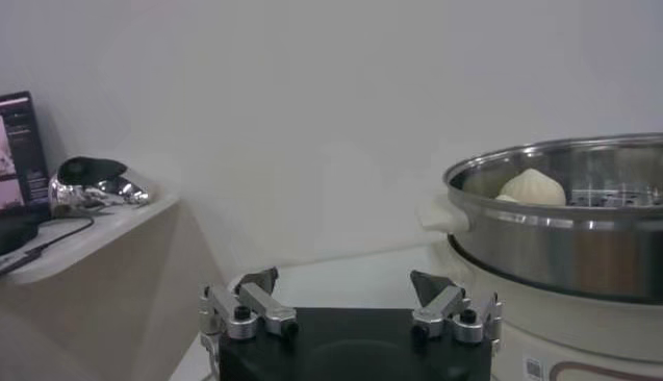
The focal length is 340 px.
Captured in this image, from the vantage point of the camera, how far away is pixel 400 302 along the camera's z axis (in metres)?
0.548

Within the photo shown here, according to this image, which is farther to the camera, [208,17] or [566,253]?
[208,17]

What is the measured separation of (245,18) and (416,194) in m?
0.471

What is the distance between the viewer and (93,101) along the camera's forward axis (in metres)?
0.678

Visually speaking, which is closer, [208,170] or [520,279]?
[520,279]

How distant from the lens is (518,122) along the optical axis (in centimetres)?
65.7

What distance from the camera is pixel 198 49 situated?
0.648 metres

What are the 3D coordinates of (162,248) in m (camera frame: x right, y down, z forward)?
(-0.368, 0.126, 0.744)

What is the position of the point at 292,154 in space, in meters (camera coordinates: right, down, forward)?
(-0.077, -0.072, 0.687)

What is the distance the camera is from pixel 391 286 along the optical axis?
0.595 metres

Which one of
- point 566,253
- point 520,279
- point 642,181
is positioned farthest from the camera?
point 642,181

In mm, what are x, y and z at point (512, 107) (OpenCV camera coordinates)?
(346, -158, 650)

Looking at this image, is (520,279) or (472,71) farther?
(472,71)

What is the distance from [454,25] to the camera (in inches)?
24.45

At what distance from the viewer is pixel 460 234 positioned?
34.6cm

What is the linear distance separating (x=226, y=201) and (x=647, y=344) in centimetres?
65.5

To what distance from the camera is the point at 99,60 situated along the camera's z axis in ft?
2.167

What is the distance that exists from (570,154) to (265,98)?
1.674 feet

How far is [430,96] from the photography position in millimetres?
652

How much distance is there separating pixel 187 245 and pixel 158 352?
29.6 cm

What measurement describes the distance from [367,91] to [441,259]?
0.385 m

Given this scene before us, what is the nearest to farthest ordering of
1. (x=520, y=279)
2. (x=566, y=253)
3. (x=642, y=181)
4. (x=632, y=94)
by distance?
(x=566, y=253) < (x=520, y=279) < (x=642, y=181) < (x=632, y=94)

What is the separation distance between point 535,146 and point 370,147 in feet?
0.977
